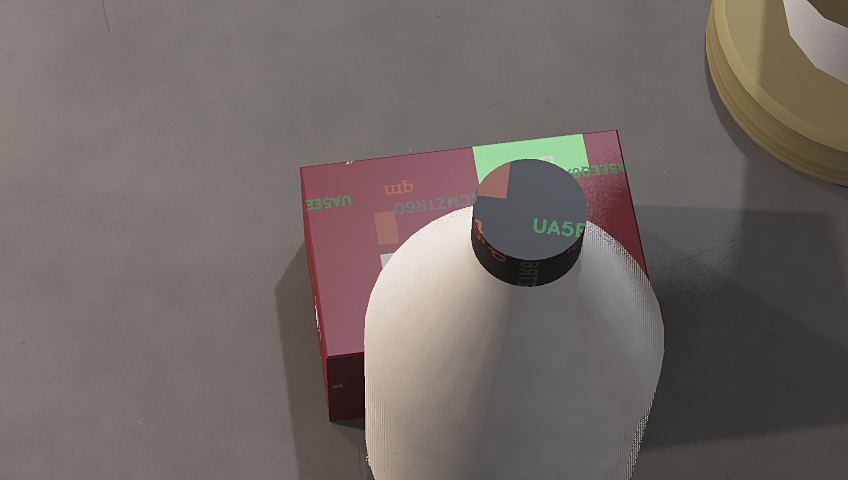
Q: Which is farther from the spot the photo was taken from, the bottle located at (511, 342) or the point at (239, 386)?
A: The point at (239, 386)
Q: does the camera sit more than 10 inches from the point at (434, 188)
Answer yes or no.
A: Yes
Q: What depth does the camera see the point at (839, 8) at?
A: 33.4 inches
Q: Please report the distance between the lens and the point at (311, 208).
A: 34.1 inches
